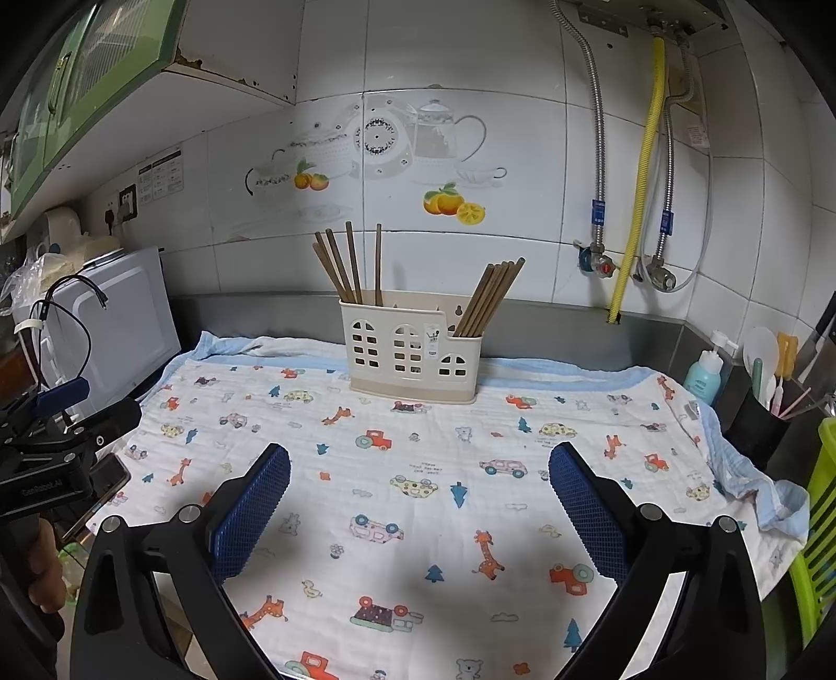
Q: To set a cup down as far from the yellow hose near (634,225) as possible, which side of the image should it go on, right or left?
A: Left
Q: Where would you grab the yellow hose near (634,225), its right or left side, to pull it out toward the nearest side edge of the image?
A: Right
